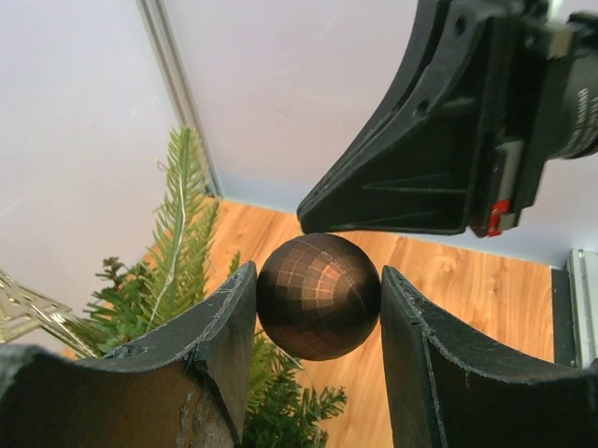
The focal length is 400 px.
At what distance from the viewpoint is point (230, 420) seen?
9.5cm

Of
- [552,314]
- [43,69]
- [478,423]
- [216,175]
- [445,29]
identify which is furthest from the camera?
[216,175]

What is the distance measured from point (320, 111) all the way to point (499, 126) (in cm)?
55.4

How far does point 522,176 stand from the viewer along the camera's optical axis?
0.538ft

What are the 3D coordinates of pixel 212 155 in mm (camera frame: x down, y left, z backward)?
(-144, 180, -862)

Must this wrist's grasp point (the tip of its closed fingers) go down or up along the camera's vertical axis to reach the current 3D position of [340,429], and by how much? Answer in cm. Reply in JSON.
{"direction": "down", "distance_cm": 24.7}

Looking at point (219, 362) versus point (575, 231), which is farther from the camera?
point (575, 231)

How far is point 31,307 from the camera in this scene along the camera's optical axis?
15.7 cm

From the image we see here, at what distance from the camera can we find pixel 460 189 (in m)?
0.18

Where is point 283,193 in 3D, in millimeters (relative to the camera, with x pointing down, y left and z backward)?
(-64, 31, -857)

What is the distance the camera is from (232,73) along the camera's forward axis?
2.319ft

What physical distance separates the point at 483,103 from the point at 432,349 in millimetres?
114

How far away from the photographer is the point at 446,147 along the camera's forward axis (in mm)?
174

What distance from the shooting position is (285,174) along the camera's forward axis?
819 millimetres

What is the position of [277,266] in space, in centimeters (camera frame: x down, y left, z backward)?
(1.5, 0.7, -14.3)

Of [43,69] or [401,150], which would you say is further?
[43,69]

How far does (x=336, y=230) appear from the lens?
20.3 cm

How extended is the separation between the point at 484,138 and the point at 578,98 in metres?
0.04

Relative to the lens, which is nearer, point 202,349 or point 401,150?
point 202,349

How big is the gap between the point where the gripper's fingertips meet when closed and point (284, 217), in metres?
0.67

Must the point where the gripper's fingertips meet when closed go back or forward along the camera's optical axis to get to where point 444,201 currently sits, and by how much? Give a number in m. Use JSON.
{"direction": "forward", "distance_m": 0.039}

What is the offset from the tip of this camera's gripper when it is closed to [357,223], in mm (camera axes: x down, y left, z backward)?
(-19, -21, -51)

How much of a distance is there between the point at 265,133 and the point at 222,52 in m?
0.16

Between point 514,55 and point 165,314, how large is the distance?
175mm

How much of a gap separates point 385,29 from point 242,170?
1.358ft

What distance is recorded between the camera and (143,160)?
73.7cm

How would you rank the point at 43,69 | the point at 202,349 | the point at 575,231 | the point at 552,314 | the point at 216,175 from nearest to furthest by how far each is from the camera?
the point at 202,349 < the point at 43,69 < the point at 552,314 < the point at 575,231 < the point at 216,175
